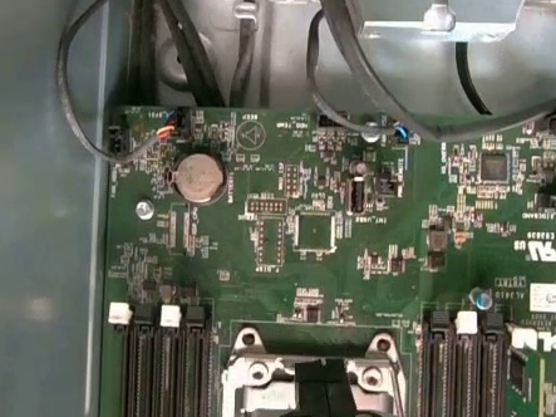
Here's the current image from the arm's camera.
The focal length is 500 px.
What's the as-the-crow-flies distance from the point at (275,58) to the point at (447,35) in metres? 0.106 m
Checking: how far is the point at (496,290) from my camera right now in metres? 0.205 m
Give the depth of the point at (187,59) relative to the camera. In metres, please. 0.219 m
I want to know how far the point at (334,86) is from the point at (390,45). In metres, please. 0.031 m
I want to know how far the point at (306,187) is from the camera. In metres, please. 0.209 m
